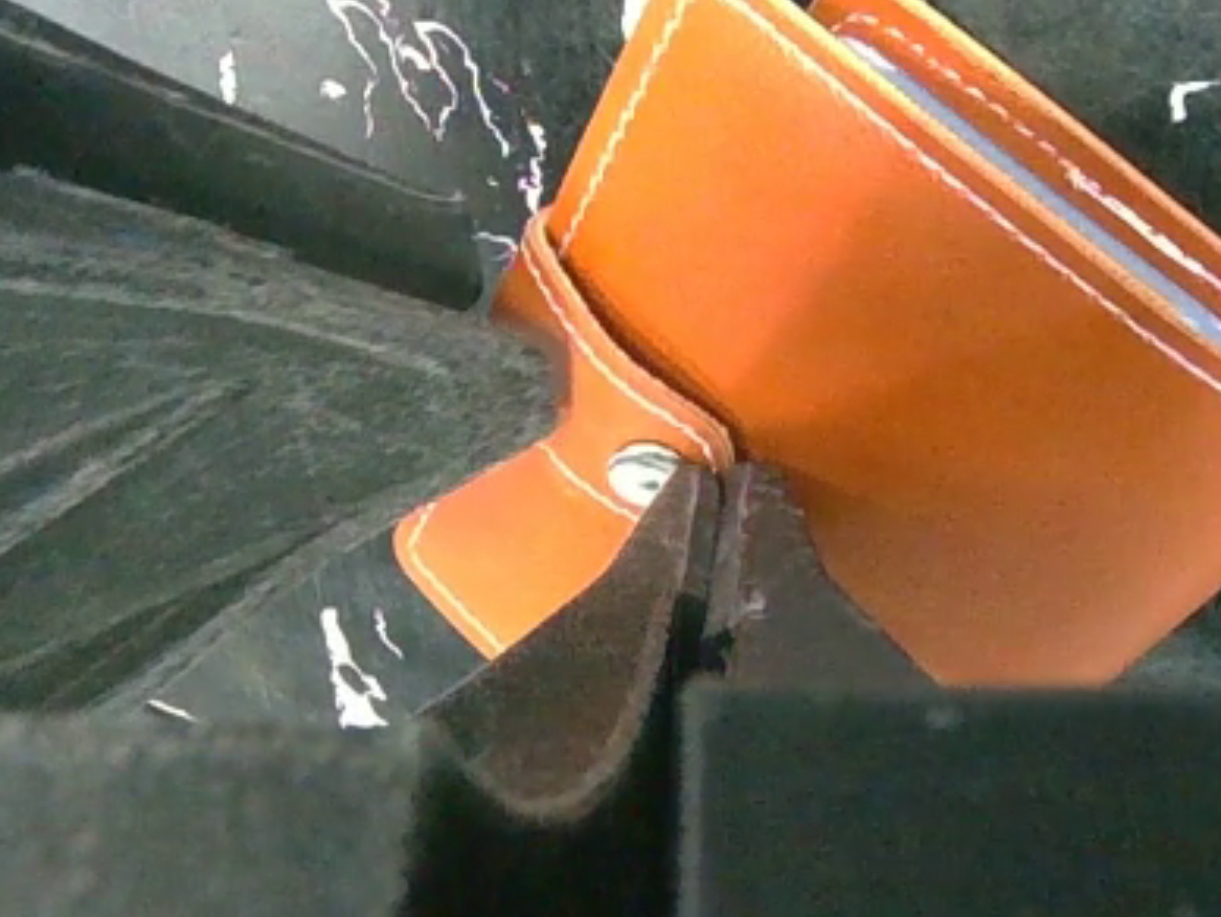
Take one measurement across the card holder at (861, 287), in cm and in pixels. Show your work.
Real size ≈ 8.1 cm
Edges: (528, 233), (1218, 587)
Apparent size = √((1218 − 528)² + (587 − 233)²) = 776 px
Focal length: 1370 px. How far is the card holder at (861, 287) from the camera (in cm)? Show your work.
Distance from the camera = focal length × real size / apparent size = 1370 × 8.1 / 776 = 14.3 cm
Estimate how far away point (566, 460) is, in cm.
16.0
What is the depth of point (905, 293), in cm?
13.3
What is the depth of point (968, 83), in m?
0.14
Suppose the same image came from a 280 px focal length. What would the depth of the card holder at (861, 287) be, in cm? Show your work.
Distance from the camera = focal length × real size / apparent size = 280 × 8.1 / 776 = 2.9 cm
